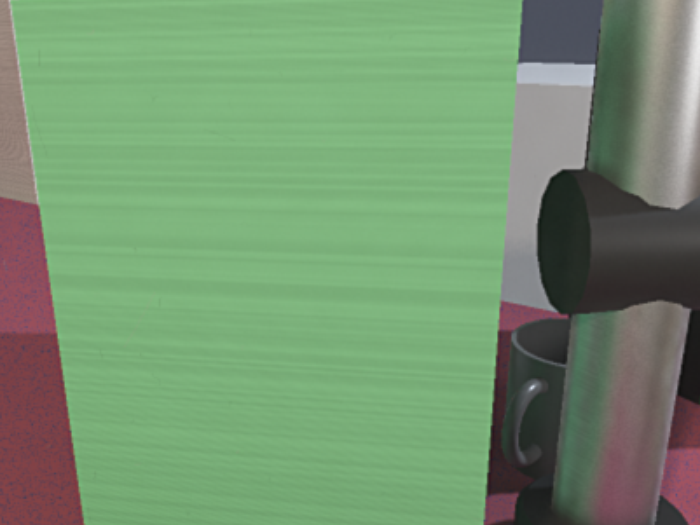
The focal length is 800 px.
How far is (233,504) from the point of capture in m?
0.303

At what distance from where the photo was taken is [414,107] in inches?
9.77

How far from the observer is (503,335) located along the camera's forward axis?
0.758m

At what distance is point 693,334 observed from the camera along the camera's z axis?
0.627m

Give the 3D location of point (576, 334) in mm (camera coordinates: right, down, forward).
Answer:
(111, 35, 404)

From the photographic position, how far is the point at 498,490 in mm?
520

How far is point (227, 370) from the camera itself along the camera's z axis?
28.5 cm

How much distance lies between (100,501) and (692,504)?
37.4cm

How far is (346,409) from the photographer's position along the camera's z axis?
0.284m

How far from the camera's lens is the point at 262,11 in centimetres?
24.5

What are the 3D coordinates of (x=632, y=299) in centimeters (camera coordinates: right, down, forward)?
(12.7, 1.7, 37.3)

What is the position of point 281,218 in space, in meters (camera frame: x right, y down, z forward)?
(-0.023, -0.014, 0.264)

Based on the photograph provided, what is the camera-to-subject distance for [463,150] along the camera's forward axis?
25.0 cm
